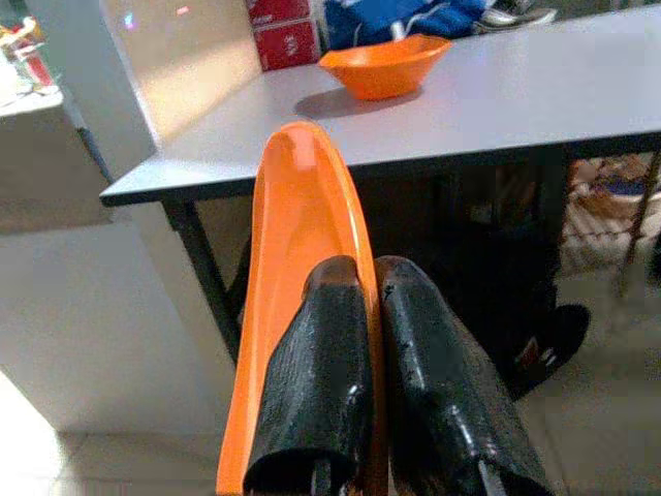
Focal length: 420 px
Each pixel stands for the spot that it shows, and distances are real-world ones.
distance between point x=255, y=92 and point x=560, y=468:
36.5 inches
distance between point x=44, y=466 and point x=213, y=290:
33.4 inches
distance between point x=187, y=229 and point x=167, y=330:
14.1 inches
